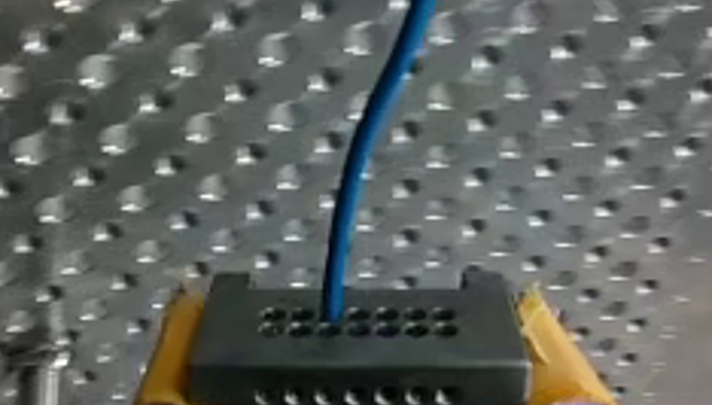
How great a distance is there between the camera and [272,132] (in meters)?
0.23

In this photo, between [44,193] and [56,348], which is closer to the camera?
[44,193]

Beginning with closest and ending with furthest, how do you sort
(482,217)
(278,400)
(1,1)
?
(278,400) < (1,1) < (482,217)

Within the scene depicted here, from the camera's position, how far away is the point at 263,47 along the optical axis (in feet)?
0.68

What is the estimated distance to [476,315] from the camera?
117 millimetres

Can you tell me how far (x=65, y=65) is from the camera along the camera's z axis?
201 mm

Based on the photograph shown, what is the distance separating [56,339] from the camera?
0.863 ft

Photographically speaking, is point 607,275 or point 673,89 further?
point 607,275

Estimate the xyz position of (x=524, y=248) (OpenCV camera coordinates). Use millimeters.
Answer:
(50, 14, 274)

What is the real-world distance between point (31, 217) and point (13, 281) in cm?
2.5

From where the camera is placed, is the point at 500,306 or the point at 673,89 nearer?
the point at 500,306

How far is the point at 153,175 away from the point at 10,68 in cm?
4.4

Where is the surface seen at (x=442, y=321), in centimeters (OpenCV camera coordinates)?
(1.1, 1.5, 11.6)

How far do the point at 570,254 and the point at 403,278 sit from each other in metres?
0.05

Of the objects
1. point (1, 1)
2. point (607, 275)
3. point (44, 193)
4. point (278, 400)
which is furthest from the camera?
point (607, 275)

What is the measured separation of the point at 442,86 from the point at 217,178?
6.1 cm

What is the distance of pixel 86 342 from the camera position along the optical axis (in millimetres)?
267

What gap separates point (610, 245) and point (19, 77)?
17.6cm

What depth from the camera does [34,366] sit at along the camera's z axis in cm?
26.2

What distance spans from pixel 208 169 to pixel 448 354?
132 millimetres

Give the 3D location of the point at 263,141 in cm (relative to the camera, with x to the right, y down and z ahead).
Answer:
(-2.3, -1.5, 22.6)

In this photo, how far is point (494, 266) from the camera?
0.28 m

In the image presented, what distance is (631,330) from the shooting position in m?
0.32
